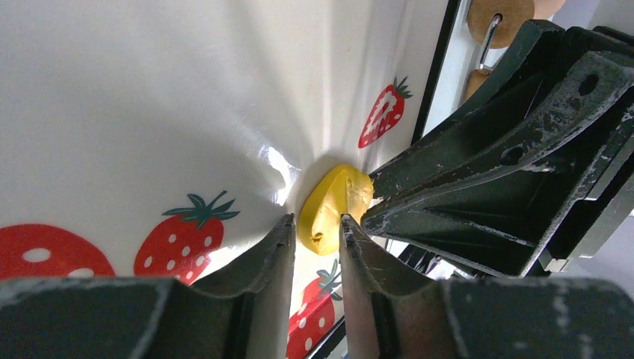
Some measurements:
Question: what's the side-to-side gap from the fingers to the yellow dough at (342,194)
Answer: Right by 1.3 centimetres.

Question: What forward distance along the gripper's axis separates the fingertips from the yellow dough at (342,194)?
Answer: 1.7 centimetres.

